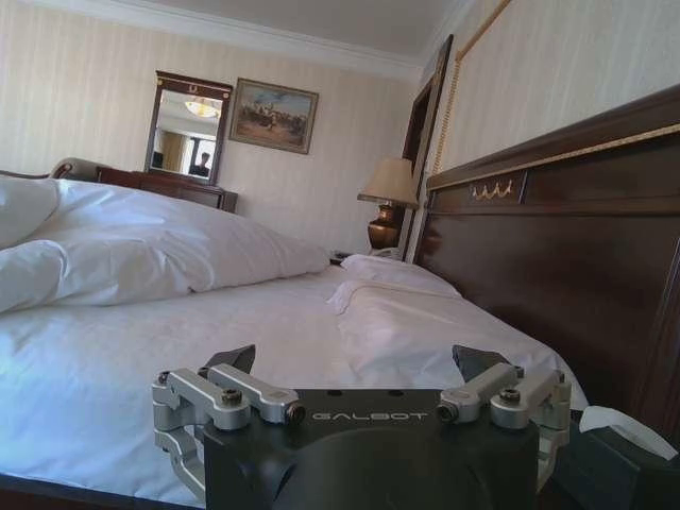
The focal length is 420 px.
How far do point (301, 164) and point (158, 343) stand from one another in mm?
3613

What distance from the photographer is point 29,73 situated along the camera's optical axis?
4059 mm

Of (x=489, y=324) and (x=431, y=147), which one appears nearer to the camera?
(x=489, y=324)

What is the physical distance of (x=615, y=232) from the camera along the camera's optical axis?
33.05 inches

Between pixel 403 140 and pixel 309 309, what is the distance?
3.320 meters

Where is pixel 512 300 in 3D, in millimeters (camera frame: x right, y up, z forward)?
(524, -127, 1224)

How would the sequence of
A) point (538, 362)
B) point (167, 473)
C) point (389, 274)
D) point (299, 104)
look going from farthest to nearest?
1. point (299, 104)
2. point (389, 274)
3. point (538, 362)
4. point (167, 473)

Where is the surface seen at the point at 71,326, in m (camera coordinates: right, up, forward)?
(-0.470, -0.125, 0.737)

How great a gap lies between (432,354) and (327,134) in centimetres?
370.3

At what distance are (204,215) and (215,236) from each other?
76 mm

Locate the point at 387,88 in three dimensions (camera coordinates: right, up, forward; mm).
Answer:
(520, 1673, 4123)

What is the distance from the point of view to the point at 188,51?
160.00 inches

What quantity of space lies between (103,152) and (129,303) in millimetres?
3887

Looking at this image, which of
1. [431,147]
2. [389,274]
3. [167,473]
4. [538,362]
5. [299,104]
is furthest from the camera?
[299,104]

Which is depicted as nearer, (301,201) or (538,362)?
(538,362)

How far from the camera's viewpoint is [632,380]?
0.722 meters

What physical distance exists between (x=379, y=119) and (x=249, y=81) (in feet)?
4.414

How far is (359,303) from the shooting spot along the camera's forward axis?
1.075 metres

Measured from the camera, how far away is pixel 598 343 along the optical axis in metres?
0.828

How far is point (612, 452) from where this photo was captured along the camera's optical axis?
1.353ft

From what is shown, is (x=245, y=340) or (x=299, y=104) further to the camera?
(x=299, y=104)

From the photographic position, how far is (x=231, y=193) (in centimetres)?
400.3

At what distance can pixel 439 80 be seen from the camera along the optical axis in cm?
302.0
